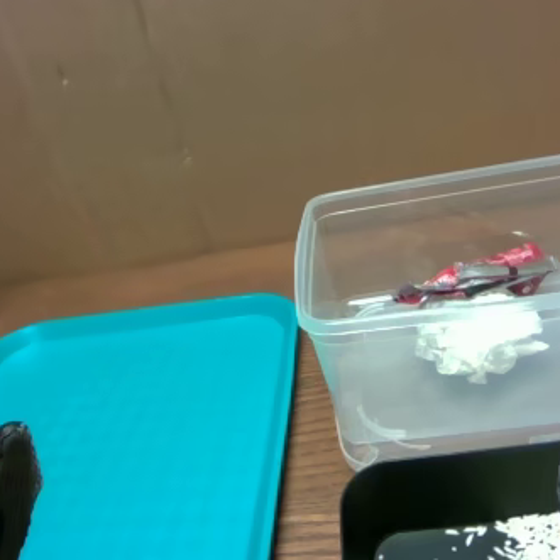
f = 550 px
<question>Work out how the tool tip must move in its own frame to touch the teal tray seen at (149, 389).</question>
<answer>It's 11.7 cm left, 20.7 cm down and 27.6 cm forward in the gripper's frame.</answer>
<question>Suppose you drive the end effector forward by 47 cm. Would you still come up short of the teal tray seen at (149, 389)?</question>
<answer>nope</answer>
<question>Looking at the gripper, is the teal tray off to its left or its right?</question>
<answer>It's left for the teal tray.</answer>
